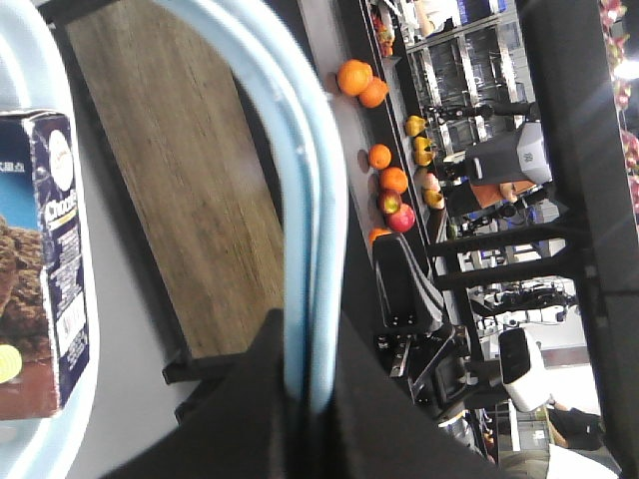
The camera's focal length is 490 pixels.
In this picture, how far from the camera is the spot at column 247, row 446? About 62 mm.
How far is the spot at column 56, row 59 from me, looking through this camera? About 225 mm.
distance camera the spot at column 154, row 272 About 1397 mm.
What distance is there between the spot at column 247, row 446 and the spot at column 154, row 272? About 1407 mm.
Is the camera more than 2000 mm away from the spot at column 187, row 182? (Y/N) N.
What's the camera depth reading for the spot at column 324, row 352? About 94 mm.
